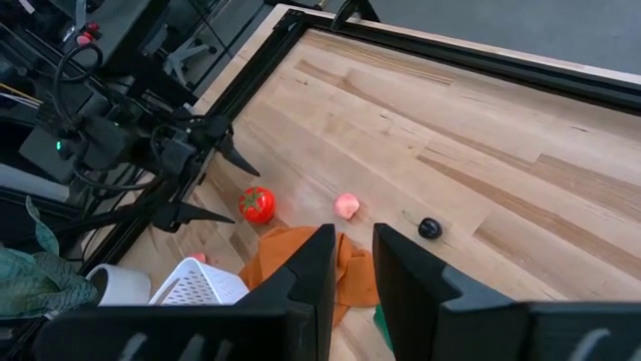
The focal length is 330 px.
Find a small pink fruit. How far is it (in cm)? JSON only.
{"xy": [346, 204], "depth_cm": 41.8}
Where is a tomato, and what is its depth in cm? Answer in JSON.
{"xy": [256, 202], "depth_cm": 47.2}
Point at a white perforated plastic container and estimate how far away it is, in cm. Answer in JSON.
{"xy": [185, 285], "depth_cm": 42.5}
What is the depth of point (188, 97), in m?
1.053
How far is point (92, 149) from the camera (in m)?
0.407
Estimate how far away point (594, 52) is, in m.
1.220
